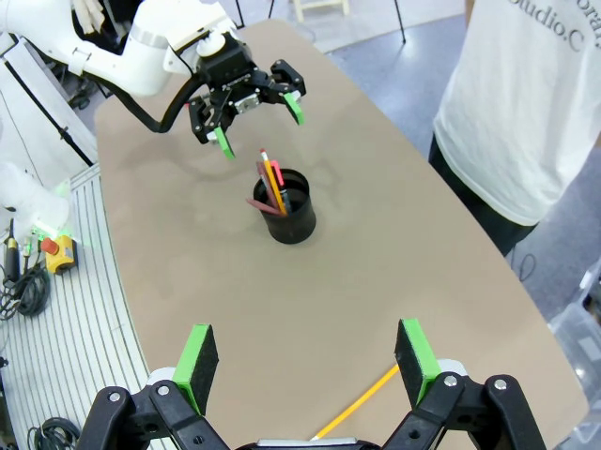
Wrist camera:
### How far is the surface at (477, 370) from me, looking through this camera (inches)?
around 17.0in

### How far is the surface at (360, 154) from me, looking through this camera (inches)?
around 24.3in

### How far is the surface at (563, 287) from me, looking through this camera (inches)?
around 49.7in

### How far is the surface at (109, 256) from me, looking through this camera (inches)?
around 29.7in

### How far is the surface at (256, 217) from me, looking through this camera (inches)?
around 23.2in

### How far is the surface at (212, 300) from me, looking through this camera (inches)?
around 21.1in

